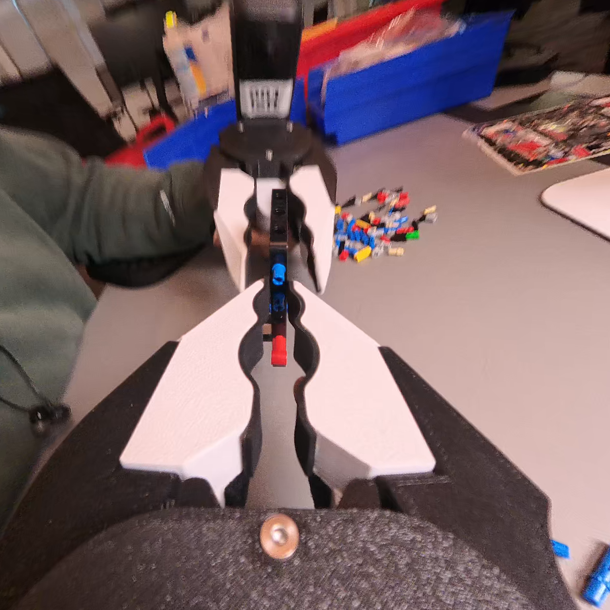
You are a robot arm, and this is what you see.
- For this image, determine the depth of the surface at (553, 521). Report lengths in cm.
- The surface at (553, 521) sits about 14.0cm away.
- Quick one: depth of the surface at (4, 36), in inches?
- Somewhere near 169.7in.
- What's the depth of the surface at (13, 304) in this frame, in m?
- Approximately 0.241m.
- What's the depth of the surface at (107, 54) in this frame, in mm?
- Maybe 3971mm.
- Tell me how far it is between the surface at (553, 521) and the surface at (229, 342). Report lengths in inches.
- ~6.1in
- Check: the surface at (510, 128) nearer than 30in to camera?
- Yes
